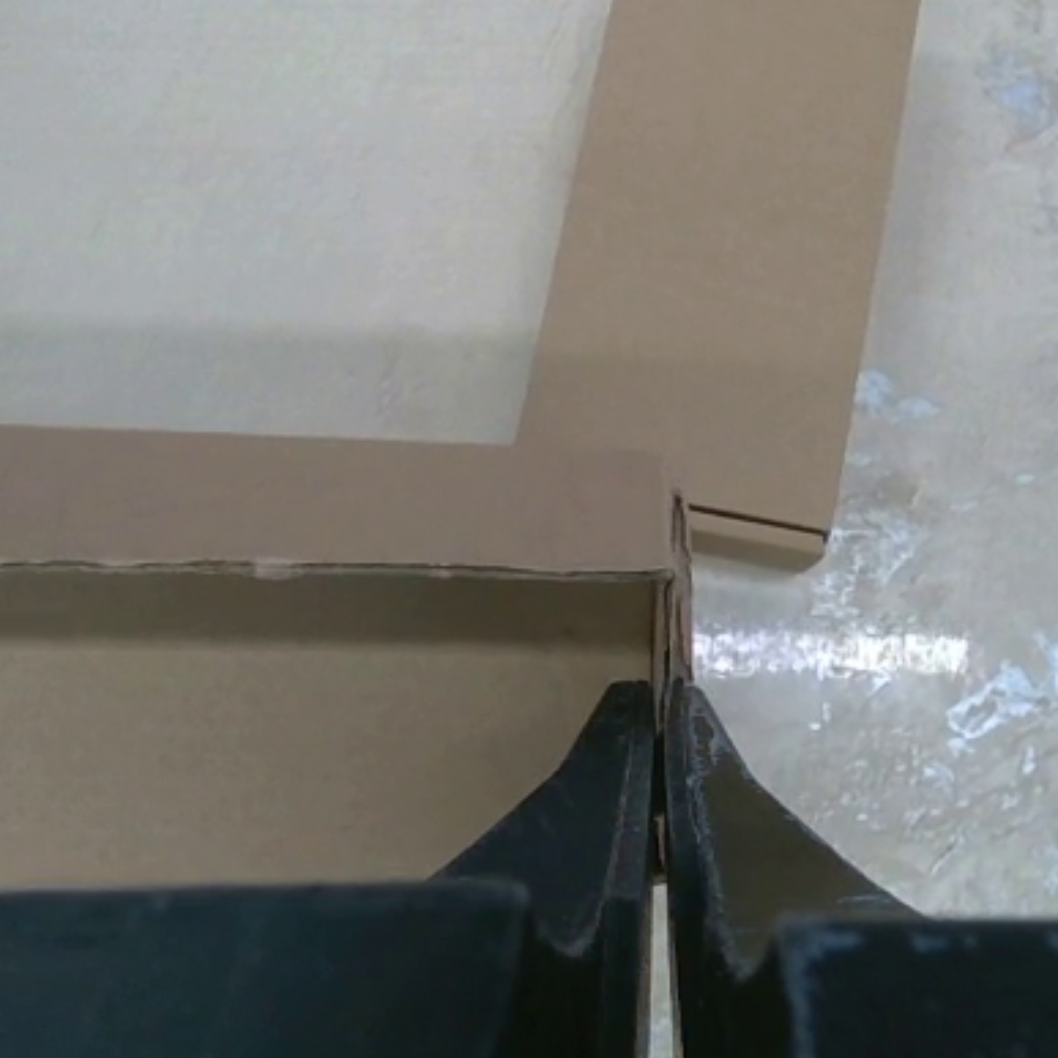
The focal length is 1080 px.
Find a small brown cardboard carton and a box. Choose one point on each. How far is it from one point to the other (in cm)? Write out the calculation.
Small brown cardboard carton: pixel (80, 657), depth ≈ 15.3 cm
Box: pixel (723, 222), depth ≈ 31.2 cm
Offset in the image plane ≈ 15.2 cm
Depth offset = 31.2 - 15.3 = 15.9 cm
Distance = √(offset in the image plane² + depth offset²) = √(15.2² + 15.9²) = 22.0 cm
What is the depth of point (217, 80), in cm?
36.6
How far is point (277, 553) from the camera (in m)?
0.115
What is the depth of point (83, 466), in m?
0.129
